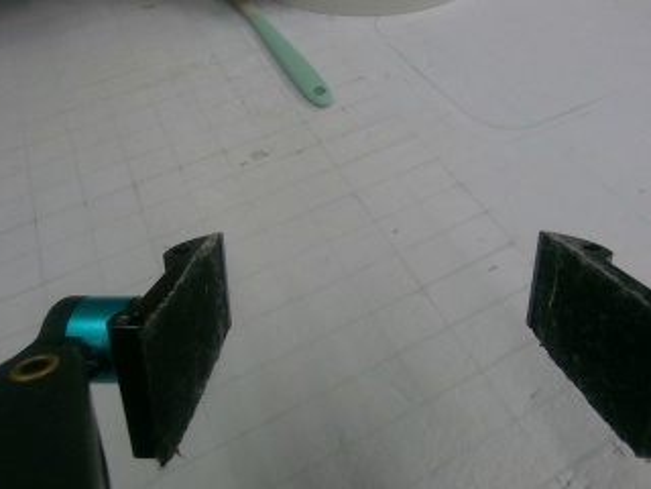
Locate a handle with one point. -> (296, 66)
